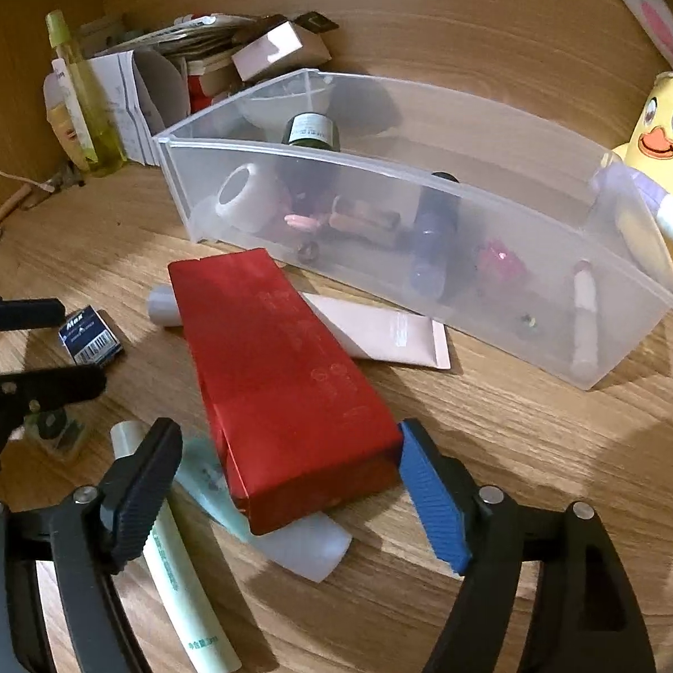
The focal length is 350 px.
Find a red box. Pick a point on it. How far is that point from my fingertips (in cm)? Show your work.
Where the fingertips would meet: pixel (288, 432), depth ≈ 12.9 cm
Red box: pixel (306, 439), depth ≈ 9.9 cm
Forward = object depth - fingertip depth = 9.9 - 12.9 = -3.0 cm
Right of the fingertips ≈ 0.5 cm
Down from the fingertips ≈ -0.7 cm
Total distance = √(forward² + right² + down²) = √((-3.0)² + 0.5² + (-0.7)²) = 3.1 cm
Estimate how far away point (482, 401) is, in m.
0.132
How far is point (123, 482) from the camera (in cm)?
7.3
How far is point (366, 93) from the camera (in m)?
0.217
